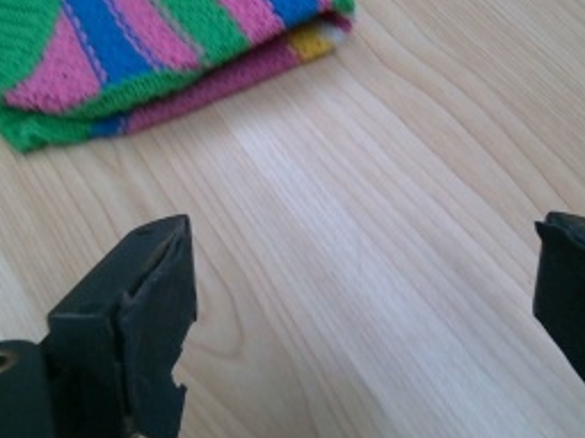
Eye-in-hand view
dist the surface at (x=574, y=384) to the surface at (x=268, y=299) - 9.8 cm
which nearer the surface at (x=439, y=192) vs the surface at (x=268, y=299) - The surface at (x=268, y=299)
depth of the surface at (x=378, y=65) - 19.3 cm
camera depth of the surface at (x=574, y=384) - 14.8 cm
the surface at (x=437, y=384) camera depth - 14.3 cm
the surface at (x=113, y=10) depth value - 16.2 cm
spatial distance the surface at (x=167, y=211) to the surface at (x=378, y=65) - 10.0 cm
